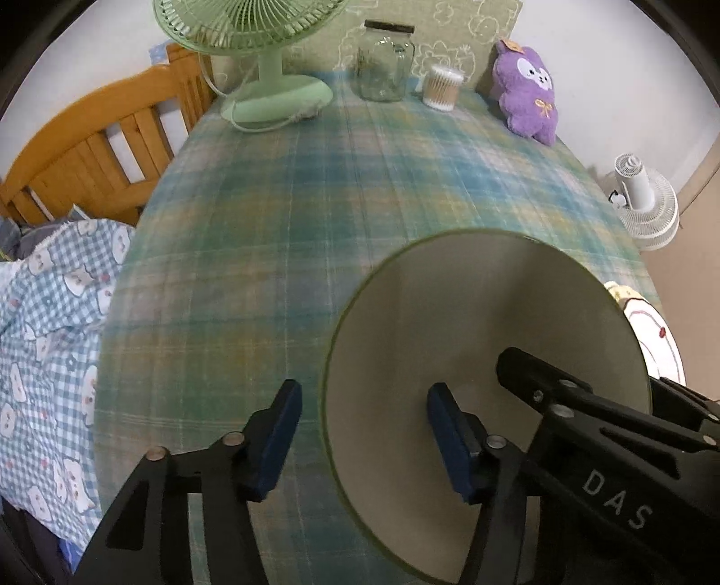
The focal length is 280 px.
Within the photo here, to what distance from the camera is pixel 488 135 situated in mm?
325

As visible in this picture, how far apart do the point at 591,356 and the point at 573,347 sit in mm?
10

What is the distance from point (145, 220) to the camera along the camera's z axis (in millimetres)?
198

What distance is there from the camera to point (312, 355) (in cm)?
16.8

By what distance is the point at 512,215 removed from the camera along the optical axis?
247mm

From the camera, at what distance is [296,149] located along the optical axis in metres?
0.254

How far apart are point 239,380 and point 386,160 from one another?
0.248 m

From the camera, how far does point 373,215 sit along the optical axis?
8.69 inches

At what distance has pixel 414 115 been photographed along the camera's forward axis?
1.047 feet

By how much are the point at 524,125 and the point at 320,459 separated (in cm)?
54.4

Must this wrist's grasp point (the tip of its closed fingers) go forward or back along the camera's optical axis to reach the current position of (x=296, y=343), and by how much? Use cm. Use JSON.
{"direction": "forward", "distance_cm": 3.9}

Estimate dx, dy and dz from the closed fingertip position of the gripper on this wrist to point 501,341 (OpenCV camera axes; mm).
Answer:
(64, -22, -15)

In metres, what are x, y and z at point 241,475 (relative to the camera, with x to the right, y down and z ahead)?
(-0.033, 0.044, 0.061)

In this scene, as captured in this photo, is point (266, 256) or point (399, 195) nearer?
point (266, 256)

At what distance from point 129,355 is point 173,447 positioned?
0.077 meters

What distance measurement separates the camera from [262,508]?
12.5 centimetres

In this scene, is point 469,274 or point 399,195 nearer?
point 469,274

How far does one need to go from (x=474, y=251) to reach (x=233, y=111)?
374mm

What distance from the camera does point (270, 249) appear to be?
196 mm

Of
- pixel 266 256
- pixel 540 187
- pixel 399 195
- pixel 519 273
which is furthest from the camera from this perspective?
pixel 540 187

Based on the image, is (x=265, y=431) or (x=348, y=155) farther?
(x=348, y=155)

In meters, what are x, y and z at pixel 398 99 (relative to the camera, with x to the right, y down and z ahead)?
(0.055, -0.331, 0.331)

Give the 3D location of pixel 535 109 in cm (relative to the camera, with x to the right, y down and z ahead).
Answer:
(29.6, -35.2, 30.6)

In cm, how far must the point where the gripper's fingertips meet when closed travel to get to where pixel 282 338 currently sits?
6.7

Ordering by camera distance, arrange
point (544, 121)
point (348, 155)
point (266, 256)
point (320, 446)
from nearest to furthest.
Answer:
point (320, 446) < point (266, 256) < point (348, 155) < point (544, 121)

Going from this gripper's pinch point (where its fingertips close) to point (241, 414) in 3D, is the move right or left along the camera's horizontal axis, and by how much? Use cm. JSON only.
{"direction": "left", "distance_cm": 7.3}

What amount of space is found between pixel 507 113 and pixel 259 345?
0.524 meters
